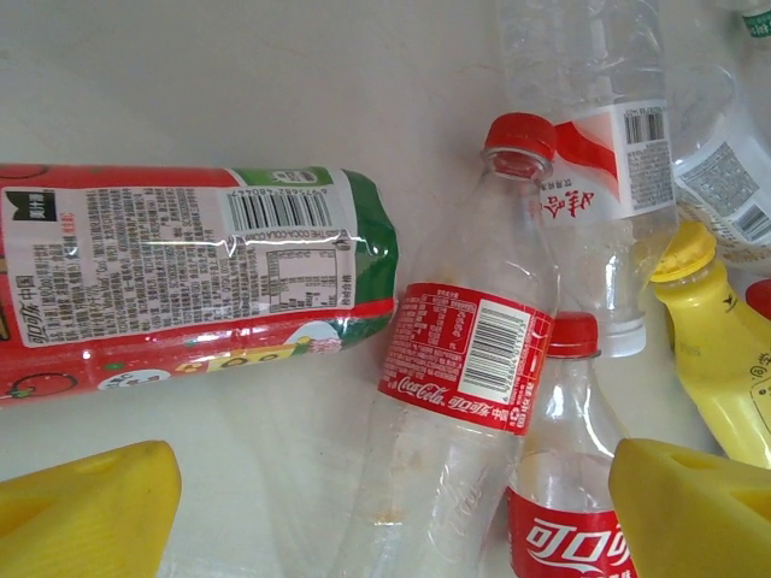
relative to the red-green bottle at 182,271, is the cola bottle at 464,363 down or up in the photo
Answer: down
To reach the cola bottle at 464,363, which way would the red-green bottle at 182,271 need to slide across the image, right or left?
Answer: right
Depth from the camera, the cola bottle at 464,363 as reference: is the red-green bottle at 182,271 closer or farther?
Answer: closer
